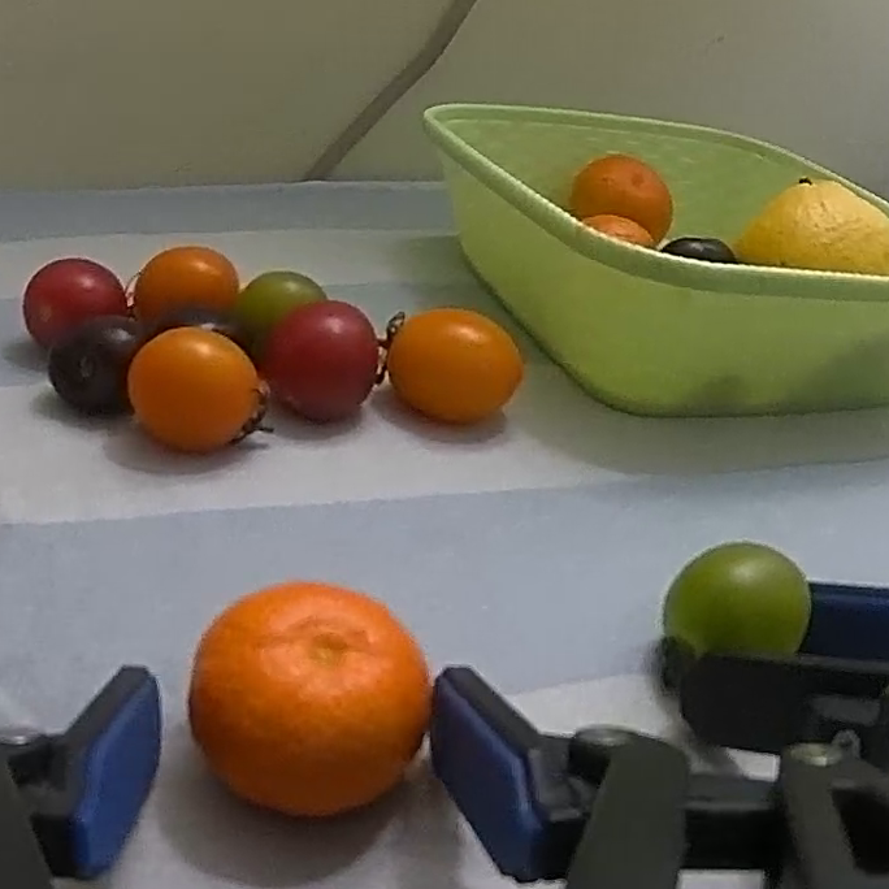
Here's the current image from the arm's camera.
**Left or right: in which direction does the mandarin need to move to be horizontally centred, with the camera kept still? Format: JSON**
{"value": "right"}

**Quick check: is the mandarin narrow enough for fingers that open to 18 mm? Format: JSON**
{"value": false}

